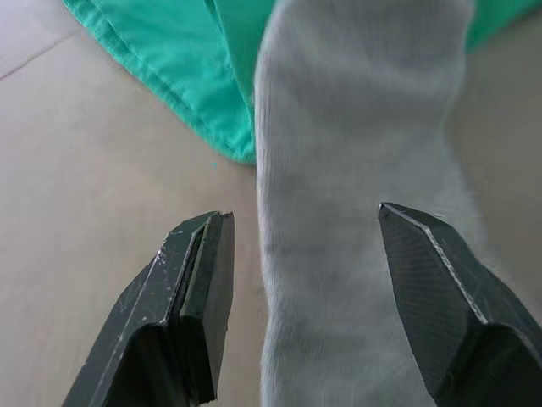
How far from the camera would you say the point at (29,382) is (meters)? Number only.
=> 0.097
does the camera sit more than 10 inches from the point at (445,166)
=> no
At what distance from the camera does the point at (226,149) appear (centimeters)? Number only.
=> 13.5
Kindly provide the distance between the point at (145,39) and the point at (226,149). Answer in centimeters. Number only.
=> 7.4
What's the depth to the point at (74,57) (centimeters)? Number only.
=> 16.2
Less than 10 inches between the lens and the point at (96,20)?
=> yes
